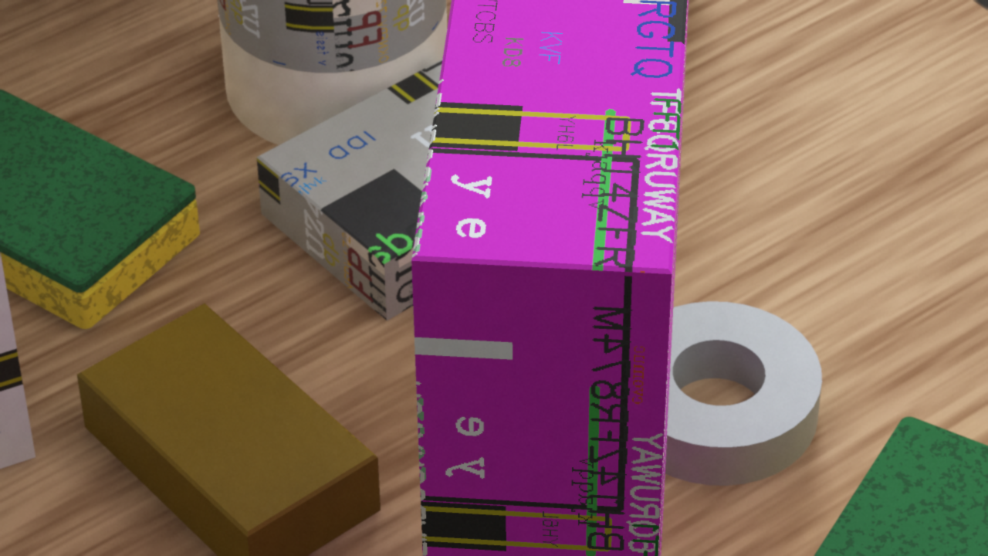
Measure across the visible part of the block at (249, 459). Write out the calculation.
Actual size ≈ 10.1 cm
Endpoints: (130, 344), (332, 540)
Apparent size = √((332 − 130)² + (540 − 344)²) = 281 px
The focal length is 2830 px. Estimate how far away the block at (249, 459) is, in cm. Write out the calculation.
Distance from the camera = focal length × actual size ÷ apparent size = 2830 × 10.1 ÷ 281 = 101.7 cm
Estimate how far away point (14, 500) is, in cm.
95.9
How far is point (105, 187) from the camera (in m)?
1.038
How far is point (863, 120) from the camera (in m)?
1.101
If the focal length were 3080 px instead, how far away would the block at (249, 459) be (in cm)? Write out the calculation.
Distance from the camera = focal length × actual size ÷ apparent size = 3080 × 10.1 ÷ 281 = 110.7 cm
